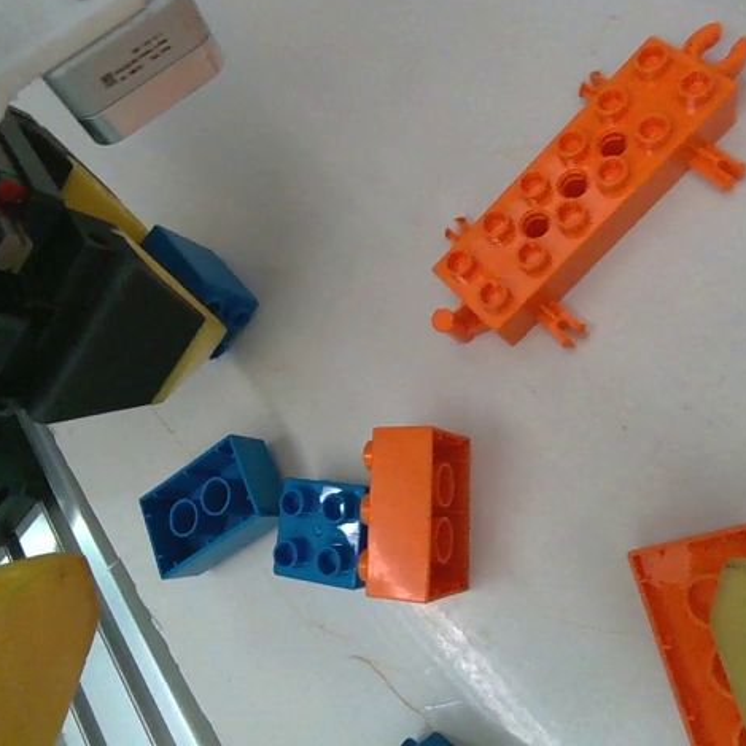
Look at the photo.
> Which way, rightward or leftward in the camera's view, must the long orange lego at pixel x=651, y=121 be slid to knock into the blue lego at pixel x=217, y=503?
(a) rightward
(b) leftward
b
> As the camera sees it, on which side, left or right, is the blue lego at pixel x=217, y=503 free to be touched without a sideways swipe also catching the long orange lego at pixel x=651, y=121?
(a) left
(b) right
a
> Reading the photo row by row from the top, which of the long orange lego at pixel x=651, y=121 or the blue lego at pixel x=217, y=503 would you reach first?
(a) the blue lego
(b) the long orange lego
b
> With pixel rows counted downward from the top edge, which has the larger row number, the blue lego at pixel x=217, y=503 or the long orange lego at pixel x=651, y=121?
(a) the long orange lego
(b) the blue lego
b
